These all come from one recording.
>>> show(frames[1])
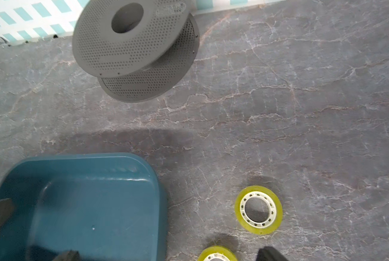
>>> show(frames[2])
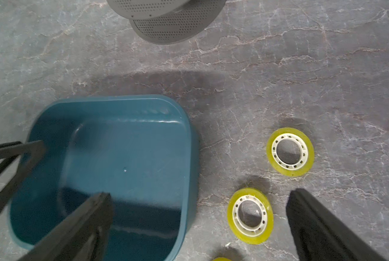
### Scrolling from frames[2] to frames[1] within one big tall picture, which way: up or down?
Up.

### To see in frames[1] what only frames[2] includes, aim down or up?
Down.

